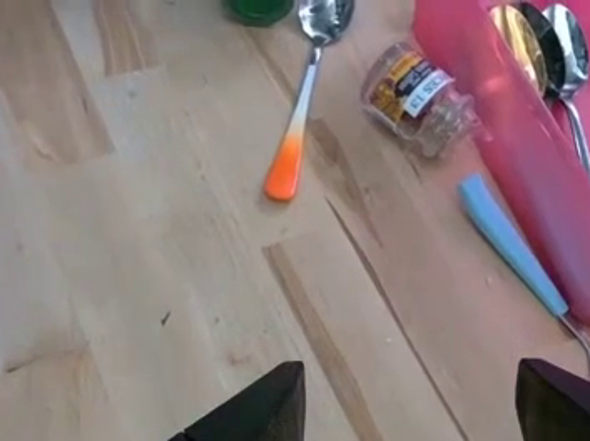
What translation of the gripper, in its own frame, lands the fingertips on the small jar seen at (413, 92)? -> 1.0 cm to the right; 5.6 cm up; 20.5 cm forward.
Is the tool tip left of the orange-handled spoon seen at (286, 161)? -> No.
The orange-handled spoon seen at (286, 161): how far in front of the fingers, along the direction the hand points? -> 20.1 cm.
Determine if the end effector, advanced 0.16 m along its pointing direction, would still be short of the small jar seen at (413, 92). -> Yes.
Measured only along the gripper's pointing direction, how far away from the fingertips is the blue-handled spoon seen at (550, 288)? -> 17.3 cm.
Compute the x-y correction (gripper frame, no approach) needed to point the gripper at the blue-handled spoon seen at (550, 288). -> 8.3 cm to the right; 4.0 cm down.
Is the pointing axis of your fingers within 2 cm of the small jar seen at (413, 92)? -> No.
